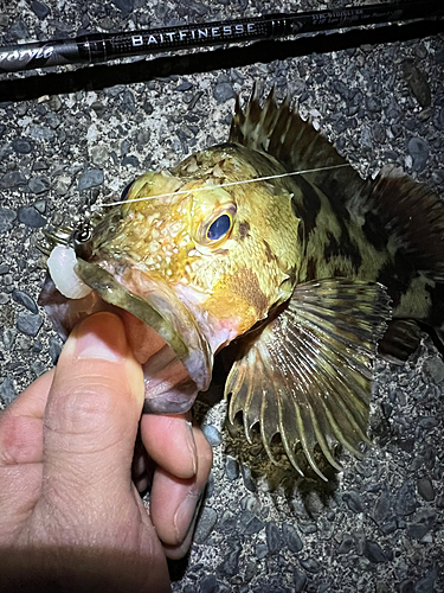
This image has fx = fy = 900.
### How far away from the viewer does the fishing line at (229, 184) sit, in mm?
About 318 mm.

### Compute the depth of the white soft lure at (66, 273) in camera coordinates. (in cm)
Looks like 28.9 cm.

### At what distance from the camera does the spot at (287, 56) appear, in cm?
Estimated at 42.6 cm.

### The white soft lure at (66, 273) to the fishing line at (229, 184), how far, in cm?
I get 6.8 cm.

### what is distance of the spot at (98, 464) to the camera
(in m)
I'd say 0.300 m.

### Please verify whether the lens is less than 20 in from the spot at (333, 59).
yes

